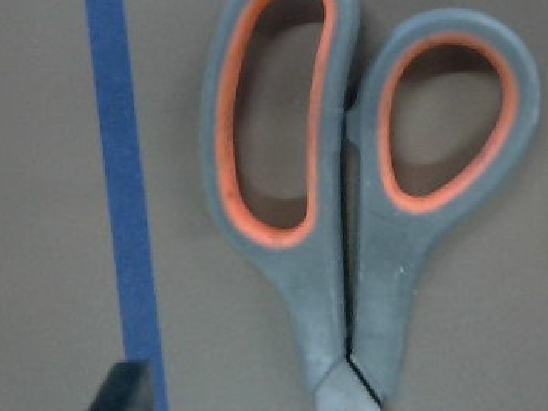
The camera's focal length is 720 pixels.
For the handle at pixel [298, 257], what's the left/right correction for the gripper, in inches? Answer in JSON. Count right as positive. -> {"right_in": -0.6}
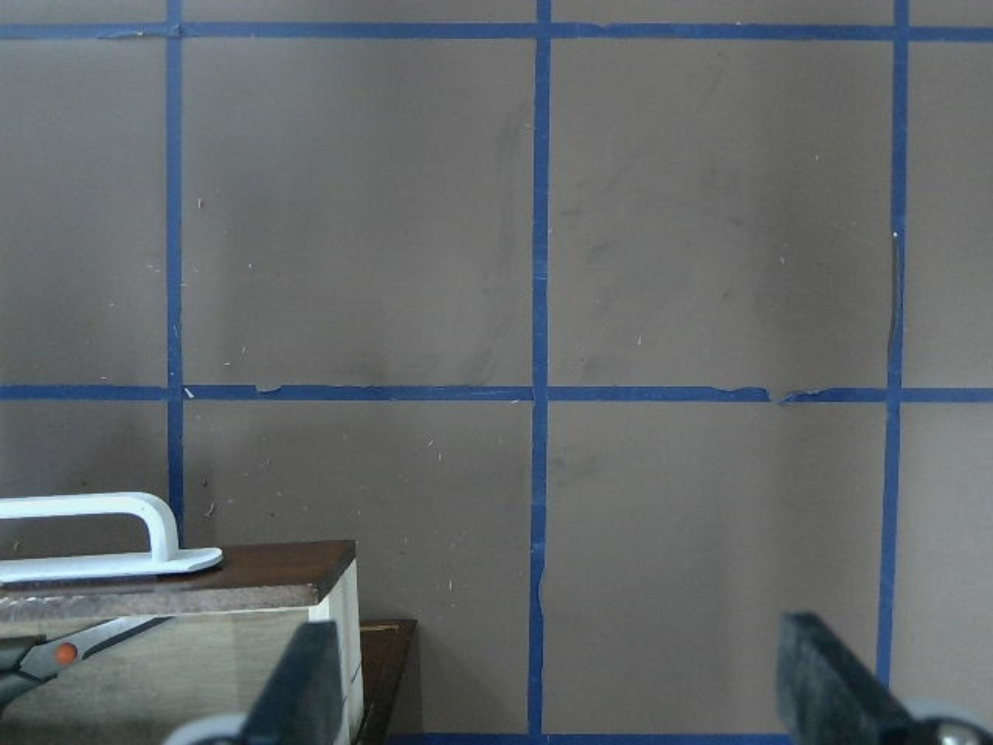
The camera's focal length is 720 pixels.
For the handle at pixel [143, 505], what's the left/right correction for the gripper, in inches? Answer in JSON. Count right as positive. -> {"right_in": -7.6}
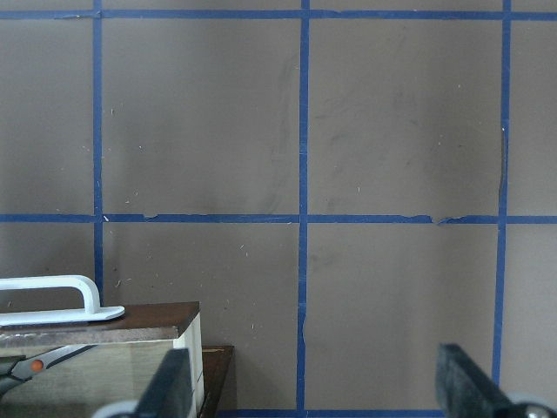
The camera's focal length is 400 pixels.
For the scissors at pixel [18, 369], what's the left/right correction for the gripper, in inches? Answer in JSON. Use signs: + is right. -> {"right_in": -9.6}
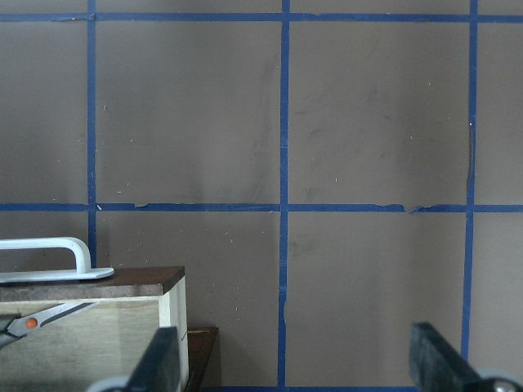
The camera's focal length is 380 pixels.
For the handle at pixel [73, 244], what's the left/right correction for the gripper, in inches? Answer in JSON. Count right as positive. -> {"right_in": -7.9}
